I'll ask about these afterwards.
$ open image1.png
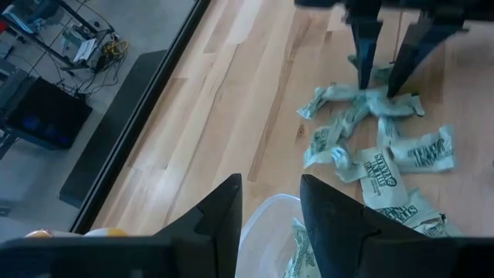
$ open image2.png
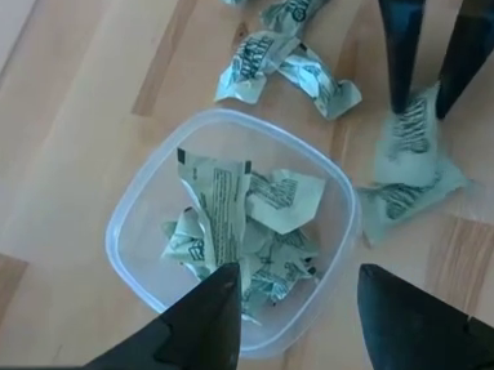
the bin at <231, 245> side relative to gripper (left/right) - Left
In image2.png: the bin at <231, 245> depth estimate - 16.5 centimeters
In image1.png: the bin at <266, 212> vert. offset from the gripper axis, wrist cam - Down: 10.1 centimeters
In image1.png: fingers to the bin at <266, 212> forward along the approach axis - 12.0 centimeters
